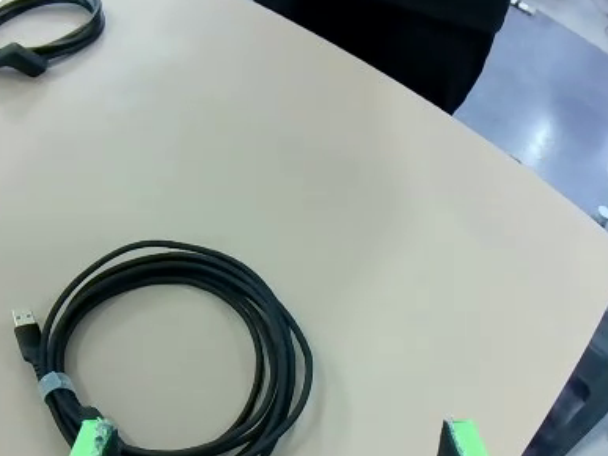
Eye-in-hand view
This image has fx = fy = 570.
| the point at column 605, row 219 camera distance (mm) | 1647 |
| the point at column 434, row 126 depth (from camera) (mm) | 492 |
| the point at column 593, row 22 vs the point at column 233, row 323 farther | point at column 593, row 22 |
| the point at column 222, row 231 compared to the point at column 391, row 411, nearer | point at column 391, row 411 |
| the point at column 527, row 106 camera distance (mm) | 2178 |
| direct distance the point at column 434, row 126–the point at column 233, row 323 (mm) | 266 |
